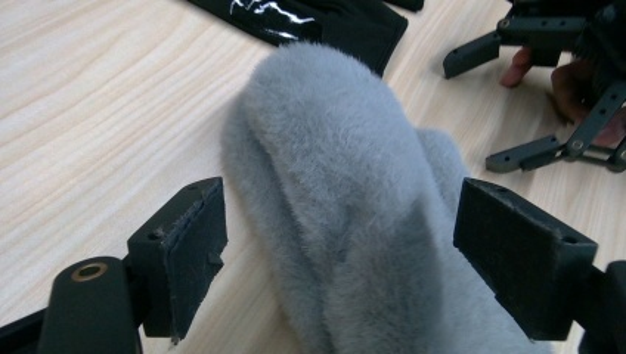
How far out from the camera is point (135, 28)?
0.203 m

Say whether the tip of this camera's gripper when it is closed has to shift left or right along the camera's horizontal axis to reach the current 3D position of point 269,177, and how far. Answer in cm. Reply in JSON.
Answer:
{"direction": "left", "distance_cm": 3.2}

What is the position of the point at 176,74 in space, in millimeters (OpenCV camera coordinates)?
(-84, -63, 197)

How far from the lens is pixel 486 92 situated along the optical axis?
0.262 meters

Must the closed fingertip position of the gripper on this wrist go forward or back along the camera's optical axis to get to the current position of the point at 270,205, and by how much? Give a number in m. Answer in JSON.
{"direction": "forward", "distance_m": 0.051}

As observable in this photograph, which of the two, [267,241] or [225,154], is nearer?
[267,241]

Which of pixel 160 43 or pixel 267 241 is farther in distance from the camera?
pixel 160 43

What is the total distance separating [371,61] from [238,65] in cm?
9.1

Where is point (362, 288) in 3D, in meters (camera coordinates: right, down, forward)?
(0.017, 0.040, 0.114)

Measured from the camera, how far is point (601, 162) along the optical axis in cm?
18.9

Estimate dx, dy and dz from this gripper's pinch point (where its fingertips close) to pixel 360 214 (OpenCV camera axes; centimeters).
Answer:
(0.9, 0.7, 0.9)

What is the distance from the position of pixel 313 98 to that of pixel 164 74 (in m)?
0.104

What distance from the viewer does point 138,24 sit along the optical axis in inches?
8.08

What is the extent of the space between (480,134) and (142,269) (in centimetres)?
24.2

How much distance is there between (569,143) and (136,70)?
26.3 centimetres

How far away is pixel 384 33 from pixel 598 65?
0.135 metres

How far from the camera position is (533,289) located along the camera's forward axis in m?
0.071

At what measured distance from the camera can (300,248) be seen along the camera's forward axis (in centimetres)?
15.5

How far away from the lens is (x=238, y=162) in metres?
0.174

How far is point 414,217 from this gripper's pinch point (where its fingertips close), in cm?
2.9

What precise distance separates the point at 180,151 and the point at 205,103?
35 millimetres

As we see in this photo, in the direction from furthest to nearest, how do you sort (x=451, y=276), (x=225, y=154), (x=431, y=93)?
(x=431, y=93) > (x=225, y=154) > (x=451, y=276)

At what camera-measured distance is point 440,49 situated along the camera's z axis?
0.271 metres

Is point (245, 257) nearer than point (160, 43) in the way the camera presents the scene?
Yes

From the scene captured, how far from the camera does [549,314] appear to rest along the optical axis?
6.8cm

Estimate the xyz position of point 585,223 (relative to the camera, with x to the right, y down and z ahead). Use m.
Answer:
(0.193, 0.033, 0.226)

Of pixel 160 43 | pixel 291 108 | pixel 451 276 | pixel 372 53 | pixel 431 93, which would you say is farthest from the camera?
pixel 431 93
